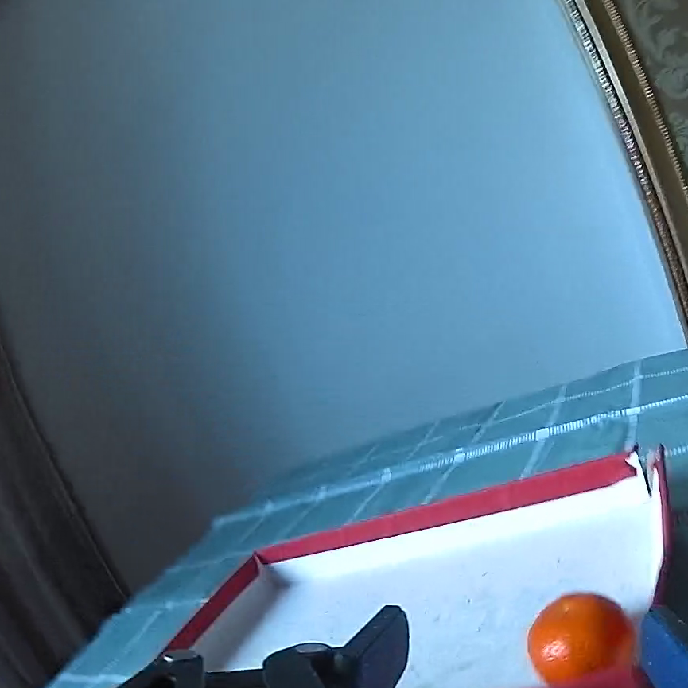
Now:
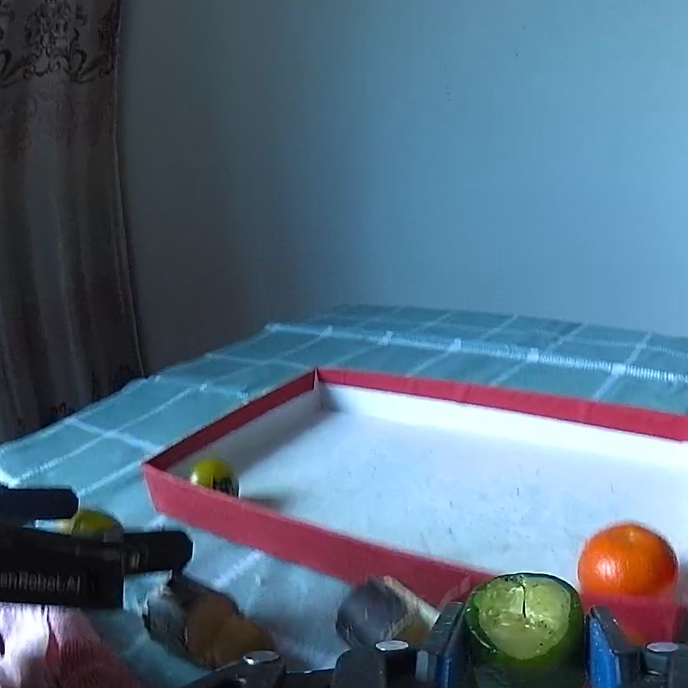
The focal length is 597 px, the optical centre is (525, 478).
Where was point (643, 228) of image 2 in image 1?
[525, 286]
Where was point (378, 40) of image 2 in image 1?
[213, 211]
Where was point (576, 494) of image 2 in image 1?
[524, 582]
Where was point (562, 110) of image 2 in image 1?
[404, 208]
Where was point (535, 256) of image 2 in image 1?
[438, 355]
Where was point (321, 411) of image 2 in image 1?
[276, 590]
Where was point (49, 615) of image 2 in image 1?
out of view
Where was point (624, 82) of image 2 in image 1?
[449, 155]
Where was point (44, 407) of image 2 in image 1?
[50, 668]
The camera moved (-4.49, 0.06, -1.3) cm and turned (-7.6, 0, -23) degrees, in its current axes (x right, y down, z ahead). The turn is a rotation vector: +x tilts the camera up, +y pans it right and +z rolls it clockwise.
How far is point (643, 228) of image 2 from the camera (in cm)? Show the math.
Match in image 1: (525, 286)
Lens distortion: too large to triangulate
Estimated depth ≈ 87.6 cm
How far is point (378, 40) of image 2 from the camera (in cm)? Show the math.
Match in image 1: (213, 211)
Lens distortion: too large to triangulate
Estimated depth ≈ 78.4 cm
